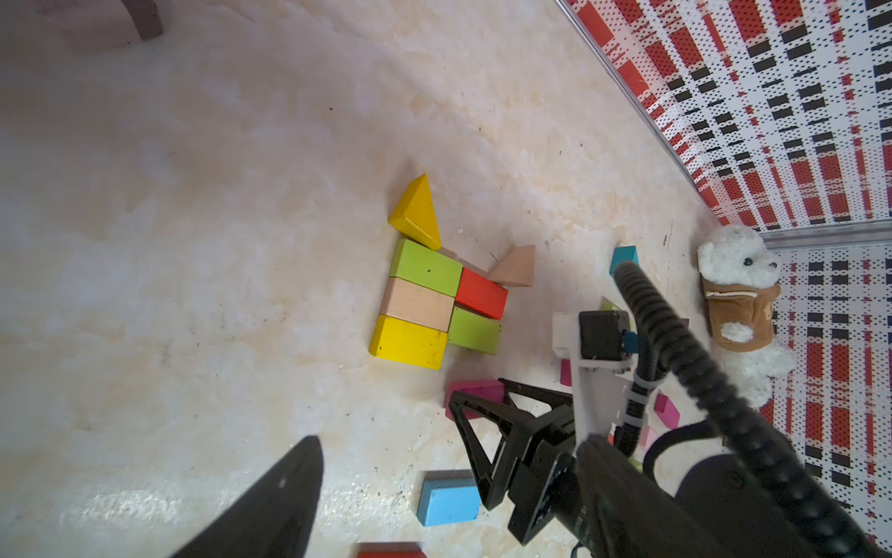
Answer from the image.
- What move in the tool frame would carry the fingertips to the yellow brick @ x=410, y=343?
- left by 0.032 metres, then down by 0.072 metres, then forward by 0.140 metres
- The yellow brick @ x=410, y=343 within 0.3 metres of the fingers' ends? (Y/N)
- Y
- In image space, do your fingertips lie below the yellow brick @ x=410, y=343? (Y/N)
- Y
